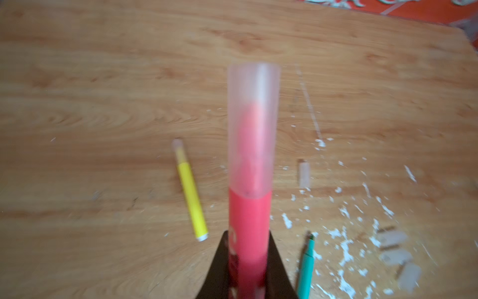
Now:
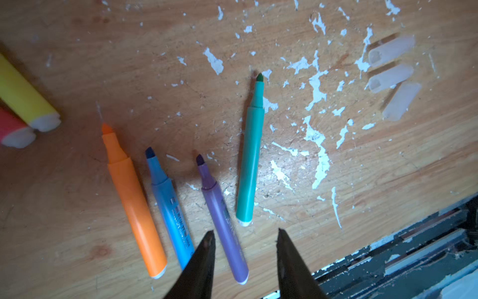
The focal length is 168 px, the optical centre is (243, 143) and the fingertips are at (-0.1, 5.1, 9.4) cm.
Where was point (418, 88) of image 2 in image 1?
[420, 269]
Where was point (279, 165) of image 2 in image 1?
out of view
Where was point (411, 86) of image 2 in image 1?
[415, 266]
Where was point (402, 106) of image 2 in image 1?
[412, 281]
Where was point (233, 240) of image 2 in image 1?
out of view
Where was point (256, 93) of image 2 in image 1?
[309, 246]
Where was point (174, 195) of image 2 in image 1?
out of view
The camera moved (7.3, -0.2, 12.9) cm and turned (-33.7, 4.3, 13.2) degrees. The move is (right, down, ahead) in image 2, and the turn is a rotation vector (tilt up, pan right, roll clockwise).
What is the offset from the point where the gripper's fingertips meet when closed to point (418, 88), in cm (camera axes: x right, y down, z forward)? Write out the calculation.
Match in image 1: (420, 269)
Lens distortion: small, but non-square pixels can throw off triangulation
Depth ≈ 16.3 cm
Right of the camera ≈ 17.0 cm
Down from the camera ≈ -5.0 cm
Offset = (right, down, depth) − fingertips = (17.0, -5.0, 16.3) − (-0.1, 5.1, 9.4) = (17.1, -10.1, 6.9) cm
Between the fingers? no
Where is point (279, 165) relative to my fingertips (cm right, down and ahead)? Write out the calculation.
Match in image 1: out of view, so can't triangulate
Depth ≈ 16.2 cm
Right of the camera = (x − centre x) × depth / focal length = (279 − 243) × 16.2 / 168 = 3.5 cm
Down from the camera = (y − centre y) × depth / focal length = (165 − 143) × 16.2 / 168 = 2.1 cm
Offset = (right, down, depth) − fingertips = (3.5, 2.1, 16.2) − (-0.1, 5.1, 9.4) = (3.6, -3.0, 6.8) cm
Between the fingers? no
